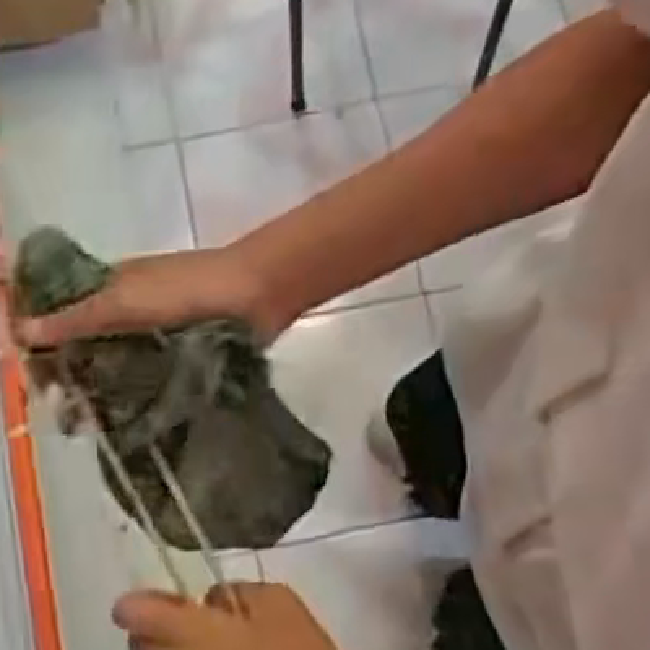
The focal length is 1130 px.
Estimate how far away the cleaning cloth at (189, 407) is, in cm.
59.2
